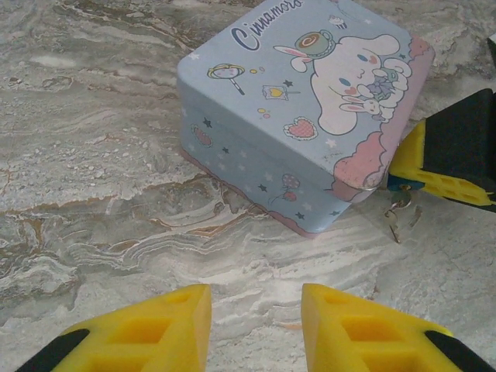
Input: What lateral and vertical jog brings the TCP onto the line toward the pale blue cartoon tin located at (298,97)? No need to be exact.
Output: right 24 mm, up 43 mm
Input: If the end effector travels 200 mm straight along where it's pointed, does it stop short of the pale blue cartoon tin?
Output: no
